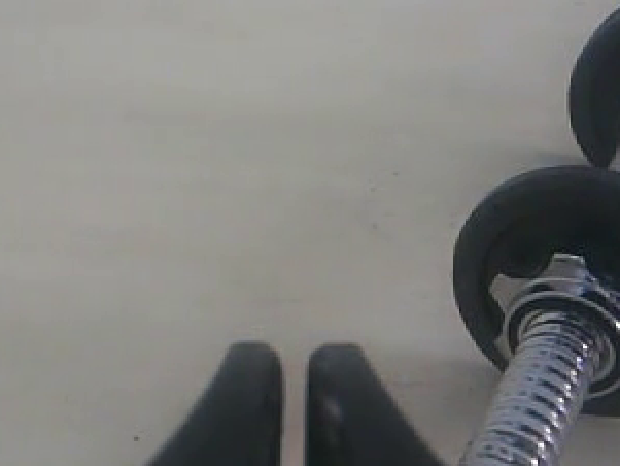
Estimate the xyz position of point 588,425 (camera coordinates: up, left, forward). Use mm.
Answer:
(-66, -96, 355)

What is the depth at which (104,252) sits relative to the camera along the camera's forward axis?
418 mm

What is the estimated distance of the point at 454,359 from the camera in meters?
0.379

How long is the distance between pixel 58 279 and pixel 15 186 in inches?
2.72

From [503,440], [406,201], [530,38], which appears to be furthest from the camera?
[530,38]

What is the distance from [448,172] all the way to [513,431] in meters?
0.219

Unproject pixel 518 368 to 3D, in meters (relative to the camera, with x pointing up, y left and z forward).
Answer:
(-0.040, -0.062, 0.303)

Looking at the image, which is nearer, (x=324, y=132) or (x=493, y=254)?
(x=493, y=254)

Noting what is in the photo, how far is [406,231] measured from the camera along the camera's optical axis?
44.1 cm

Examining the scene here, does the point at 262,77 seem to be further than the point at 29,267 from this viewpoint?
Yes

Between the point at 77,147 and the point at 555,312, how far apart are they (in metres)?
0.257

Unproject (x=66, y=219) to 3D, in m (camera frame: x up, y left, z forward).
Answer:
(0.006, 0.104, 0.434)

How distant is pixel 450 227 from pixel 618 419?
11.8 centimetres

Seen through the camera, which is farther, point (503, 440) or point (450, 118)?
point (450, 118)

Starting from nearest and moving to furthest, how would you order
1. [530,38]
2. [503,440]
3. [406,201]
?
[503,440] → [406,201] → [530,38]

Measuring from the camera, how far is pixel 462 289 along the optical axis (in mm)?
348

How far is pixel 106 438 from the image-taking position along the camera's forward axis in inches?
13.39

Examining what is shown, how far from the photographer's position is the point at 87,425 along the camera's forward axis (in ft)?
1.128

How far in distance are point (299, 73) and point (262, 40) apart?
4.4 centimetres

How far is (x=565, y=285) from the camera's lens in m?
0.315

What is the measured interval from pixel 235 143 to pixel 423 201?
0.319 feet

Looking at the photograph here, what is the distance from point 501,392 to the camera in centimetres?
29.6

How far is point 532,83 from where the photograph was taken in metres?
0.557
